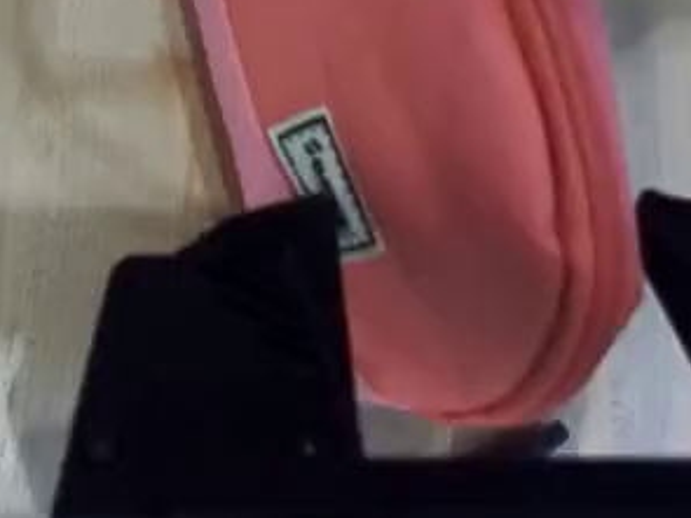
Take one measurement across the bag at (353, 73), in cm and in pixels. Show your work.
Physical size ~ 9.7 cm
Edge pixels: (218, 104), (602, 19)
Apparent size = sqrt((602 - 218)**2 + (104 - 19)**2) = 393 px
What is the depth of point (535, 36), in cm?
16.6
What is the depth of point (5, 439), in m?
0.21
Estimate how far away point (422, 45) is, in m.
0.18
